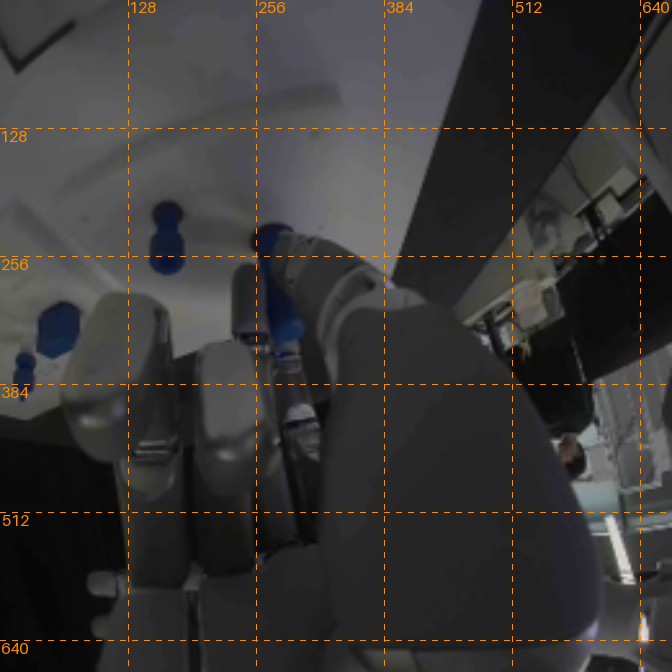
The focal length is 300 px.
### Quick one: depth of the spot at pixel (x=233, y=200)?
0.116 meters

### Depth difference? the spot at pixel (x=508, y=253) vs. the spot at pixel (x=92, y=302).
0.960 meters

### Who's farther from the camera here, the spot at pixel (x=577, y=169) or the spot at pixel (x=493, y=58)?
the spot at pixel (x=577, y=169)

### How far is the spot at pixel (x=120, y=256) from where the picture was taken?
0.114 meters

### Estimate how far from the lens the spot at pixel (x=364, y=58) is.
0.087 meters

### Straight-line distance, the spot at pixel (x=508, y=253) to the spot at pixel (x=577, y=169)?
0.420 meters

